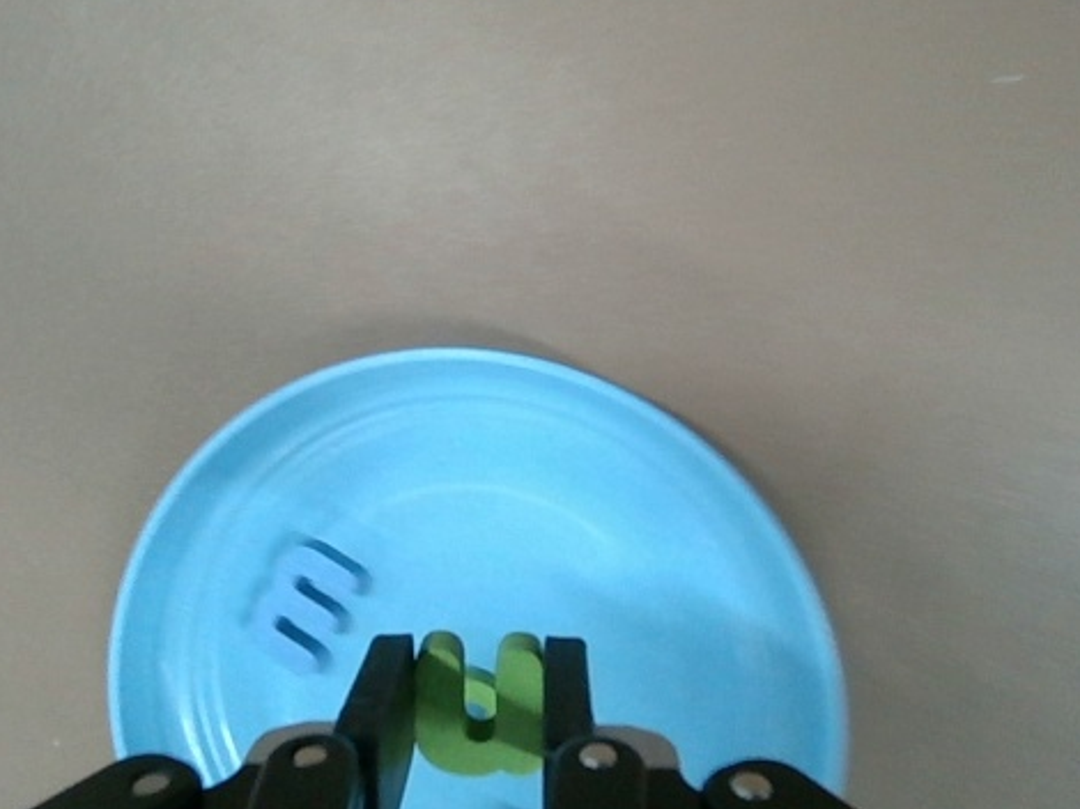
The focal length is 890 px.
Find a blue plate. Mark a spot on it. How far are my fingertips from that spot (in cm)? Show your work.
Where the fingertips would meet: at (475, 721), depth ≈ 16.4 cm
Blue plate: at (481, 495), depth ≈ 25.2 cm
Ahead = object depth − fingertip depth = 25.2 − 16.4 = 8.8 cm
Right of the fingertips ≈ -0.4 cm
Down from the fingertips ≈ -3.1 cm
Straight-line distance = √(ahead² + right² + down²) = √(8.8² + (-0.4)² + (-3.1)²) = 9.3 cm
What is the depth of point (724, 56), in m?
0.239
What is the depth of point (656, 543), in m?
0.246
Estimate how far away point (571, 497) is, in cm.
24.8
